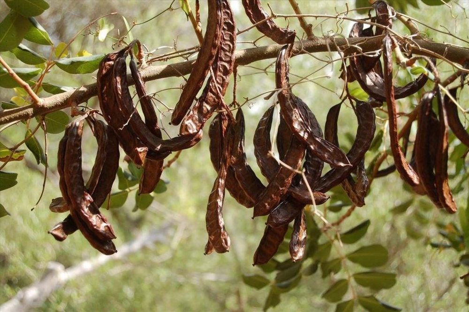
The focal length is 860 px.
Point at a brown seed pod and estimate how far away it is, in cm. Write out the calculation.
Location: (443, 160)
Edges: (438, 88), (447, 211)
Apparent span = sqrt((447 - 438)^2 + (211 - 88)^2) = 123 px
True span: about 13.2 cm
Distance from the camera = focal length * true span / apparent span = 860 * 13.2 / 123 = 92.3 cm
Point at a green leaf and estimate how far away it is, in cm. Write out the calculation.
Location: (79, 64)
Edges: (57, 66), (100, 61)
Apparent span = sqrt((100 - 57)^2 + (66 - 61)^2) = 43 px
True span: about 4.9 cm
Distance from the camera = focal length * true span / apparent span = 860 * 4.9 / 43 = 98.0 cm
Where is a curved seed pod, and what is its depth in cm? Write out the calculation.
Location: (392, 120)
Edges: (385, 36), (408, 184)
Apparent span = sqrt((408 - 385)^2 + (184 - 36)^2) = 150 px
True span: about 14.8 cm
Distance from the camera = focal length * true span / apparent span = 860 * 14.8 / 150 = 84.9 cm
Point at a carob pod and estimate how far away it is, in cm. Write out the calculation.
Location: (219, 194)
Edges: (215, 250), (226, 114)
Apparent span = sqrt((226 - 215)^2 + (250 - 114)^2) = 136 px
True span: about 14.1 cm
Distance from the camera = focal length * true span / apparent span = 860 * 14.1 / 136 = 89.2 cm
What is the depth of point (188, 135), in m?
0.864
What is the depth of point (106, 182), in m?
0.894
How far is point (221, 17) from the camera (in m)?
0.850
